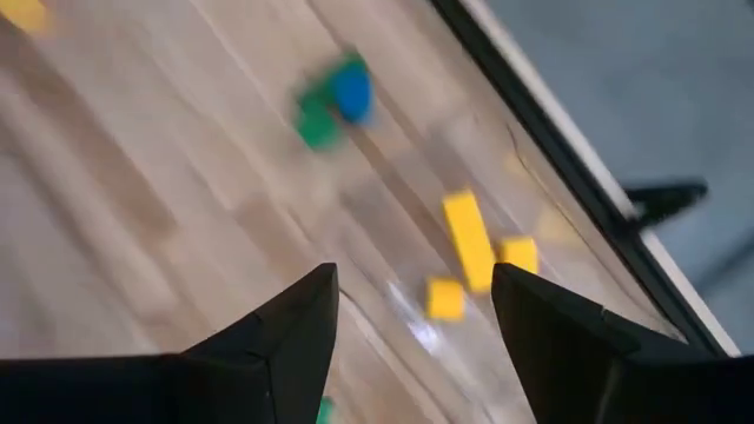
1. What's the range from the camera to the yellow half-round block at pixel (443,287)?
35.3 centimeters, roughly.
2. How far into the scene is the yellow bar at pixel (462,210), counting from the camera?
Roughly 35.6 centimeters from the viewpoint.
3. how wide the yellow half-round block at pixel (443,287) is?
Something like 3.3 centimeters.
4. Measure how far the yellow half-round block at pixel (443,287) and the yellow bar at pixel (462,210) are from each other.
7.4 centimeters or so.
